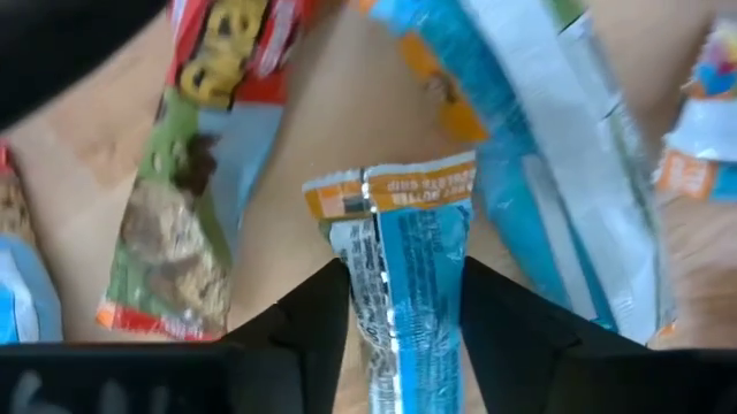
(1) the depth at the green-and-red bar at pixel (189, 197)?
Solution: Estimated at 3.7 in.
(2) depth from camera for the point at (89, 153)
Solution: Roughly 4.4 in.
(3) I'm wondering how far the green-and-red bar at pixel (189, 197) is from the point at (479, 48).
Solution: Straight line: 3.0 in.
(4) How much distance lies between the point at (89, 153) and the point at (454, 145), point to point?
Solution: approx 4.3 in
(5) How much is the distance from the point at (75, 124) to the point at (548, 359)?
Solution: approx 5.3 in
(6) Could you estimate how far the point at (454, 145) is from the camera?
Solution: The depth is 4.0 in.
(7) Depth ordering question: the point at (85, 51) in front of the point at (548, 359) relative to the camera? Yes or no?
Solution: No
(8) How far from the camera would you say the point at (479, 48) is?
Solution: Its depth is about 3.0 in.
